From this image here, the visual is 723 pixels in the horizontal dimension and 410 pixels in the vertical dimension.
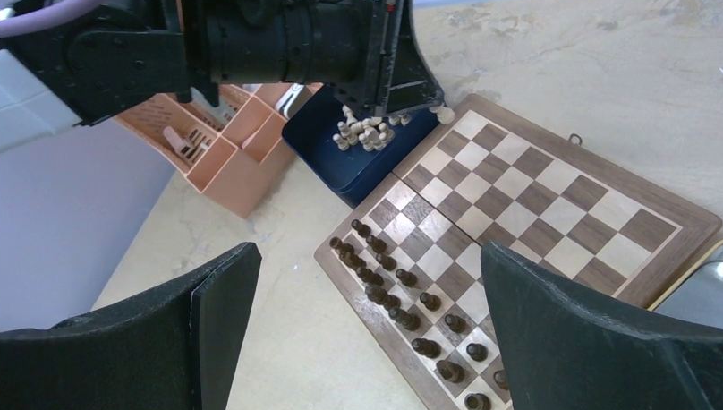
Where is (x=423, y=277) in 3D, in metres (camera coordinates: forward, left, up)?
(0.404, -0.065, -0.076)

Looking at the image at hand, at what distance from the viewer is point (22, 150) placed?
2.063ft

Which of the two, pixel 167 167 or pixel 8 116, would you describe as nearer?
pixel 8 116

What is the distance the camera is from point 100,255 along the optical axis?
74.3 centimetres

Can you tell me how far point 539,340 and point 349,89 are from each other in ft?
0.83

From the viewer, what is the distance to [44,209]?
26.16 inches

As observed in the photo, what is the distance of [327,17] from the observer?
0.868 feet

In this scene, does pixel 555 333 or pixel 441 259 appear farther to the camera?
pixel 441 259

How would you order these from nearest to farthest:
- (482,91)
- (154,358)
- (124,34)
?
1. (154,358)
2. (124,34)
3. (482,91)

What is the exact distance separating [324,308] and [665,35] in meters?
0.50

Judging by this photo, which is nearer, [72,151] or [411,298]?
[411,298]

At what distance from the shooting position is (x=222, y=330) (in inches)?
4.49

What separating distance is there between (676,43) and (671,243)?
24.8cm

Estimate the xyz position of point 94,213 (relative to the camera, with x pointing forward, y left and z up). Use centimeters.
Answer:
(72.3, 49.1, -1.6)

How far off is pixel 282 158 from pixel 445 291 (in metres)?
0.35

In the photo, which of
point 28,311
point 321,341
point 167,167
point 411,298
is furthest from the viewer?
point 167,167

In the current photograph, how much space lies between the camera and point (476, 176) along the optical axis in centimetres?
42.9

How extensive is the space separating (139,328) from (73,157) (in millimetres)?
767

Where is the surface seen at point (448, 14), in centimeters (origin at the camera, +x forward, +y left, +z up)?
(61.5, -13.9, 30.2)

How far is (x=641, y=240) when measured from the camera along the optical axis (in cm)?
32.3

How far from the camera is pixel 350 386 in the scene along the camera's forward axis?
1.365 feet

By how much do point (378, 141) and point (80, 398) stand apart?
495mm

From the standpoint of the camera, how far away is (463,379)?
13.46 inches
